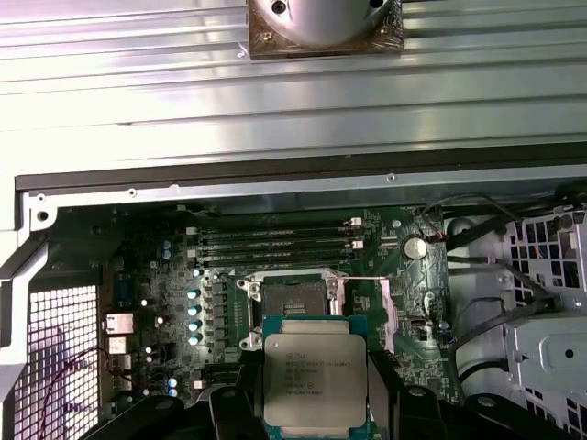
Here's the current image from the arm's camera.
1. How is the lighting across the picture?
Bright at the top, darker inside the case
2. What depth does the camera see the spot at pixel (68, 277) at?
Approximately 264 mm.
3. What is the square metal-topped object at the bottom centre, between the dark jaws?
A computer processor (CPU)
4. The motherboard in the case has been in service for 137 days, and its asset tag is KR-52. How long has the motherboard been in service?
The motherboard has been in service for 137 days.
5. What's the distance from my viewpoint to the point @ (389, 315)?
Approximately 330 mm.
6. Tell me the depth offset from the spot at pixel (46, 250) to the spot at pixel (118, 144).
Approximately 165 mm.
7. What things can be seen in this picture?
A processor held in a black gripper, a green motherboard with memory slots and a CPU socket, a metal computer case, cables, and a ribbed metal surface.
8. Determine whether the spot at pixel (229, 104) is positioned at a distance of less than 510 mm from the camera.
Yes.
